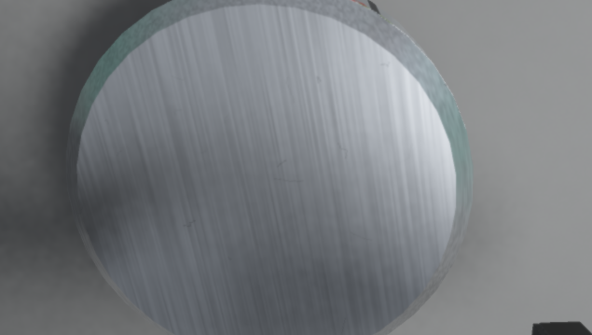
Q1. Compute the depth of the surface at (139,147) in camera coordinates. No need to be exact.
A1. I'd estimate 5 inches.

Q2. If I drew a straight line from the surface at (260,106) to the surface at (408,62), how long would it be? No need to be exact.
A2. It comes to 1 inch.

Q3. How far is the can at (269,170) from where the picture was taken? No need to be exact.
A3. It's about 5 inches away.

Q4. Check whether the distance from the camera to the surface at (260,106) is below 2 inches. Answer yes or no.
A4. no

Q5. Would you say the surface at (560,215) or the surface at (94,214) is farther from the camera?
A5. That would be the surface at (560,215).

